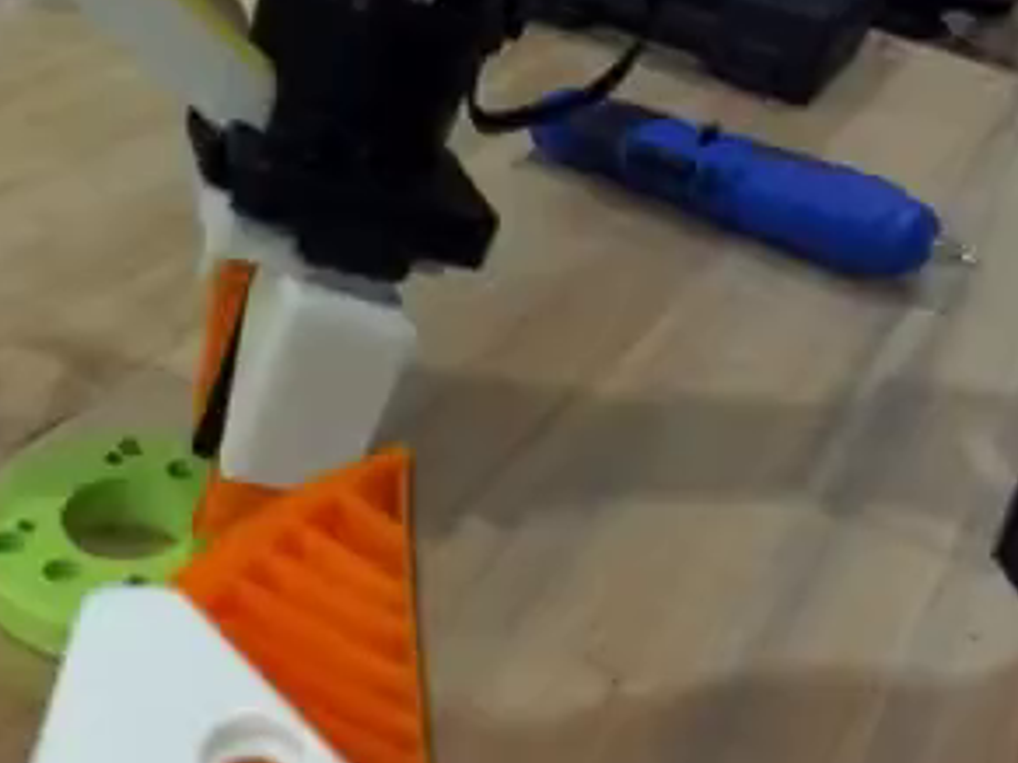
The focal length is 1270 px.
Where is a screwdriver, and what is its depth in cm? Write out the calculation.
Position in the image: (778, 197)
Edge pixels: (739, 231), (768, 144)
Apparent span = sqrt((768 - 739)**2 + (231 - 144)**2) = 92 px
Real span ~ 4.3 cm
Distance from the camera = focal length * real span / apparent span = 1270 * 4.3 / 92 = 59.4 cm
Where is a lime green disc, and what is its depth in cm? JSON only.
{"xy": [78, 530], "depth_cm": 39.1}
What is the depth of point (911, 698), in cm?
39.8
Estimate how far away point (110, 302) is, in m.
0.512
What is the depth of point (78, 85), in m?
0.671
